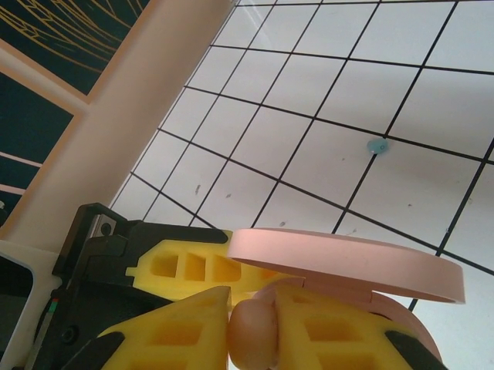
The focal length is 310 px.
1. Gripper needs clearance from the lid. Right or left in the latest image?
Left
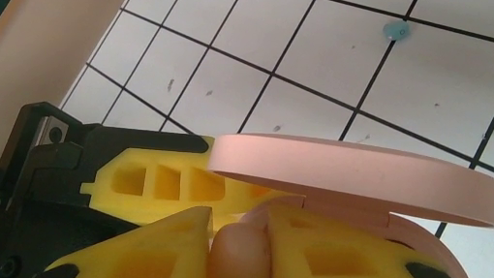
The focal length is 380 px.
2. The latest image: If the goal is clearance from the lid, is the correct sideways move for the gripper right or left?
Left
